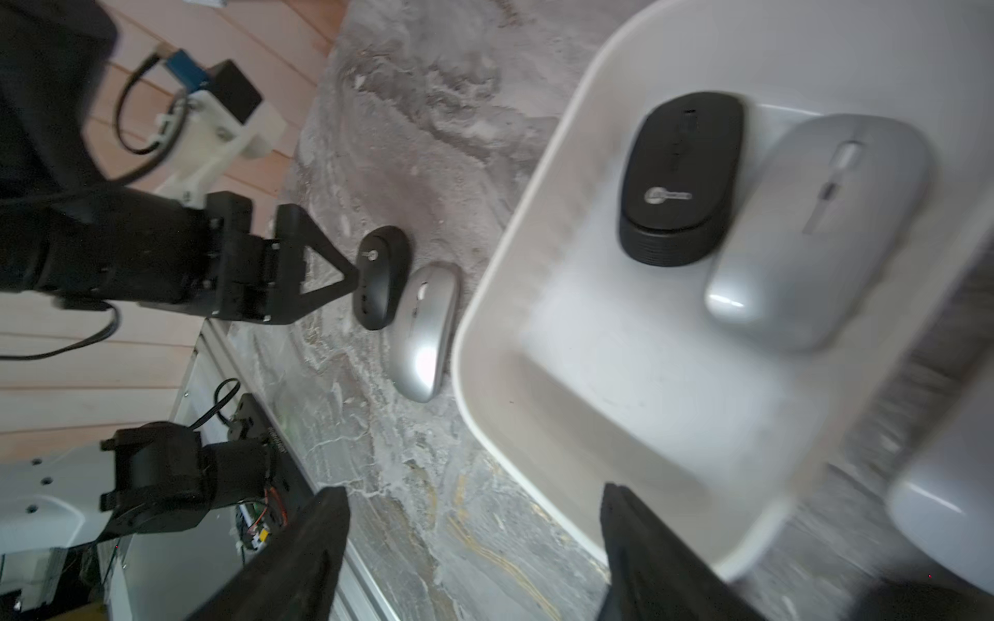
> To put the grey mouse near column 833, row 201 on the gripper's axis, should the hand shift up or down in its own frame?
In the tool frame, the vertical direction toward the grey mouse near column 833, row 201 is up.
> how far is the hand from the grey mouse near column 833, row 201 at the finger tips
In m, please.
0.200 m.
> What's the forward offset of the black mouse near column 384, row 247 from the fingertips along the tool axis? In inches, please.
Around 9.7 in to go.
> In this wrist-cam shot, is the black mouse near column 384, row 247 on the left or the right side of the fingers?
That's left.
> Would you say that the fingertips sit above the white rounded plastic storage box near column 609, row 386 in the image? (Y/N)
N.
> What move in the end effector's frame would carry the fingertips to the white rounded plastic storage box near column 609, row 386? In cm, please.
You'd move 8.3 cm right, 5.5 cm down and 11.6 cm forward.
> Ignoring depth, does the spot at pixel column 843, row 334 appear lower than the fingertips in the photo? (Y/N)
N.
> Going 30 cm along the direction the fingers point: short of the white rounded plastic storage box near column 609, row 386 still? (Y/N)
N
